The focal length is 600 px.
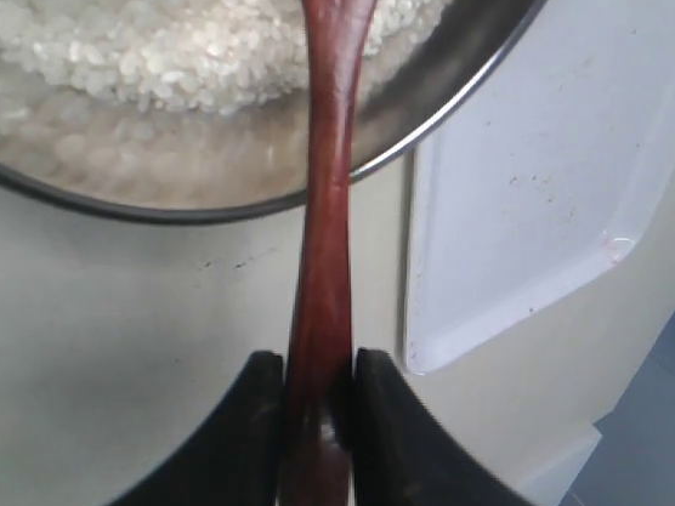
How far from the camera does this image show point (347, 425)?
112mm

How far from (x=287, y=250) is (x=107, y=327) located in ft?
0.235

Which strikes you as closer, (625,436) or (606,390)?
(606,390)

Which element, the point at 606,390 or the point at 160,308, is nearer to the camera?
the point at 160,308

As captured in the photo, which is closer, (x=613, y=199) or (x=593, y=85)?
(x=593, y=85)

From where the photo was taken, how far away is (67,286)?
191 millimetres

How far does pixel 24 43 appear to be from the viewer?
10.5cm

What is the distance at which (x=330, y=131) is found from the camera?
0.109 meters

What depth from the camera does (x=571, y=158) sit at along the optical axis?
30.5 centimetres

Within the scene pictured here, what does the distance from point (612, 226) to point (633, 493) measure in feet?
3.270

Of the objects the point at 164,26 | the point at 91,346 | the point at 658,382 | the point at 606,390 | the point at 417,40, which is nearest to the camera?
the point at 164,26

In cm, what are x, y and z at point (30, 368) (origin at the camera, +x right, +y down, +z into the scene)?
(-10.4, 3.9, 20.4)

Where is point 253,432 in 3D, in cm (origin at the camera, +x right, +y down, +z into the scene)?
(-1.2, 2.5, 8.6)

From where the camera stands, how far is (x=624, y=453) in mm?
1147

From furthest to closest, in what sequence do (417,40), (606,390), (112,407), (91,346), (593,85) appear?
(606,390) > (593,85) > (112,407) > (91,346) > (417,40)

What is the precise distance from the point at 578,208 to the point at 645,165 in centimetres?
5.1

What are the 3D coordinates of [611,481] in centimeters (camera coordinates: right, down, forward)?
(54.1, 45.1, 122.3)

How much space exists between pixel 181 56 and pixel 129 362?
144mm

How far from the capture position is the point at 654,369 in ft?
3.336

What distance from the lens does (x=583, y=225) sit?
0.363 metres

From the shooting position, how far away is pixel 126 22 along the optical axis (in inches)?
4.35

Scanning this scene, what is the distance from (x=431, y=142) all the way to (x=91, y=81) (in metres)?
0.144

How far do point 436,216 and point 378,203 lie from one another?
0.038 m
